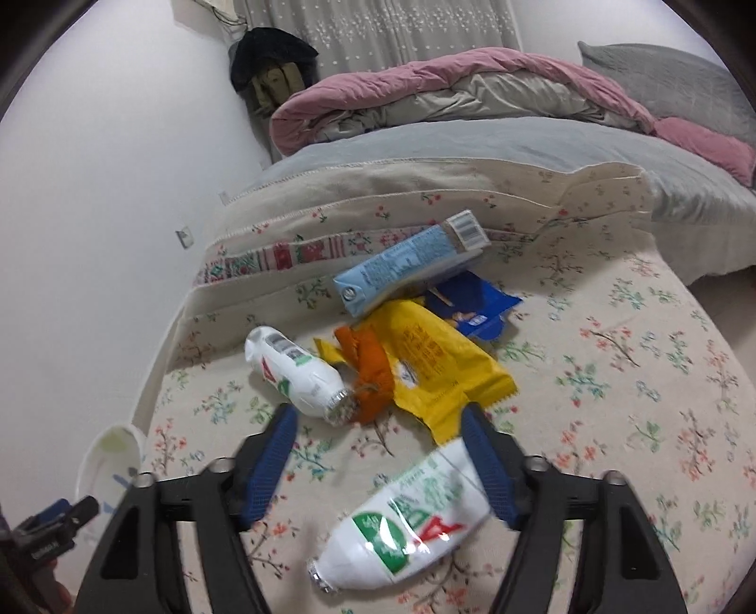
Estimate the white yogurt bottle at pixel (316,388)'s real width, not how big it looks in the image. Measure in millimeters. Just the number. 36
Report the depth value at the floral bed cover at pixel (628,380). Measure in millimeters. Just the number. 157
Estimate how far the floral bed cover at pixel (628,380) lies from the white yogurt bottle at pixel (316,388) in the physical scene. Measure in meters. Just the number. 0.228
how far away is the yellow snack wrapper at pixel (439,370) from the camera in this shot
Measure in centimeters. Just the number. 17.9
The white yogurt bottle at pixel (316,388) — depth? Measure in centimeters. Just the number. 18.2
